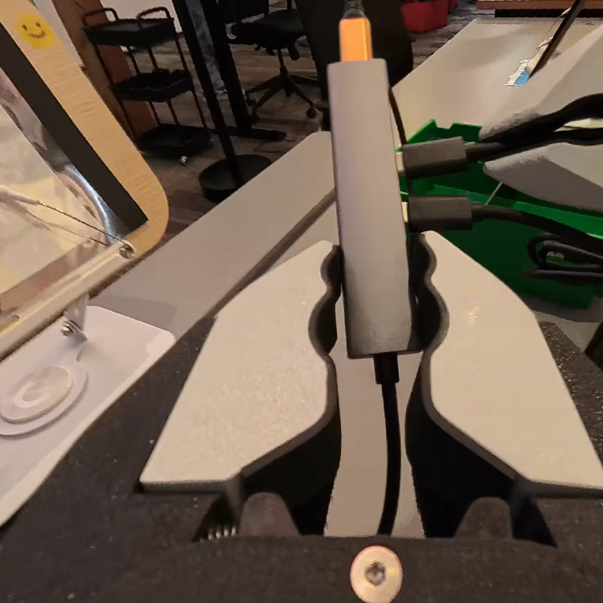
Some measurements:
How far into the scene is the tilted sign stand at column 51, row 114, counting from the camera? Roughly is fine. approx. 38 centimetres
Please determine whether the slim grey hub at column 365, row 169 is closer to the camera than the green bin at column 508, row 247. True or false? true
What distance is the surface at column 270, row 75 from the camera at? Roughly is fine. approx. 364 centimetres
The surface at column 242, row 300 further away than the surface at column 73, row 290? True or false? false
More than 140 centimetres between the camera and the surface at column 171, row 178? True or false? true
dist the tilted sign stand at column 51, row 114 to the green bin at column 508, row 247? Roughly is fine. approx. 43 centimetres
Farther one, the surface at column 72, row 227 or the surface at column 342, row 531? the surface at column 72, row 227
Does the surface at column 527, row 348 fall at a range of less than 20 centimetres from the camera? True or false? true
